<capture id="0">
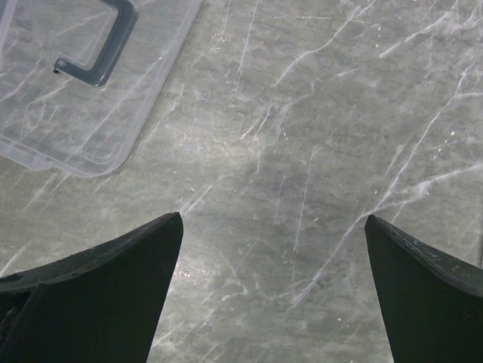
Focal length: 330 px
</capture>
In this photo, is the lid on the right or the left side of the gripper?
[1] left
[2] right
[1] left
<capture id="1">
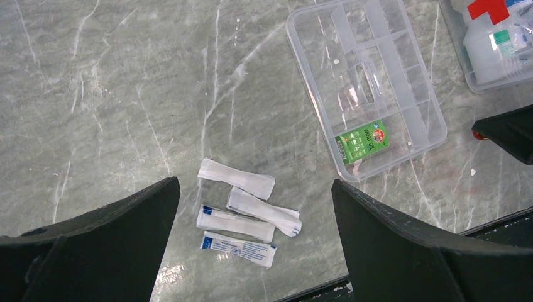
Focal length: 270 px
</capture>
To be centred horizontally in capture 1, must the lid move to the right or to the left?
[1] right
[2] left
[2] left
